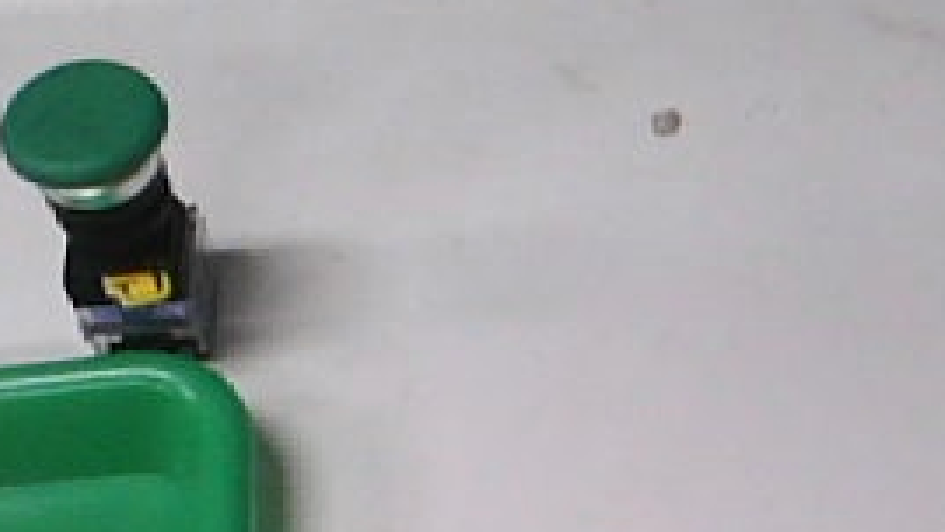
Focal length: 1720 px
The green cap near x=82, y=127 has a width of 4 centimetres.
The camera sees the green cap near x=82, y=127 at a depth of 39 centimetres.
